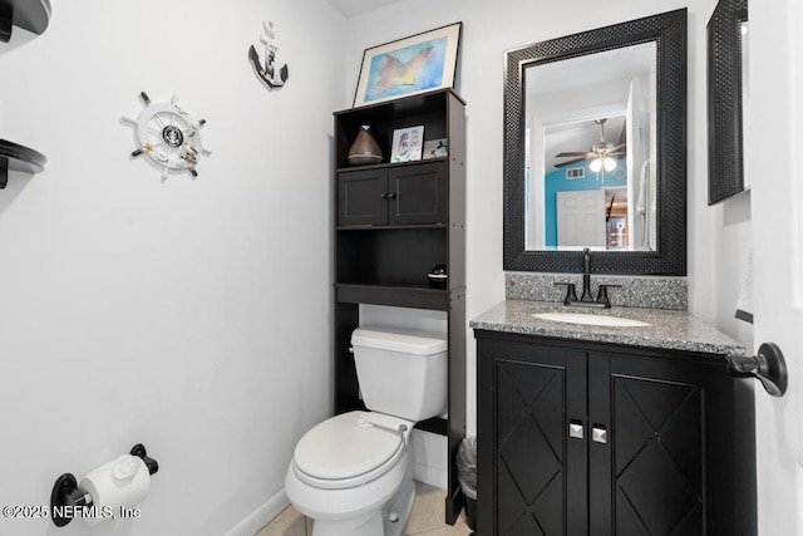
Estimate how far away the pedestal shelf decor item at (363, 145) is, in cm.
197.2
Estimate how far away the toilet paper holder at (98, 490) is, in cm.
104.9
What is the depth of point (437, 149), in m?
1.953
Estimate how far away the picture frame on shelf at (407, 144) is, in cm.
201.0
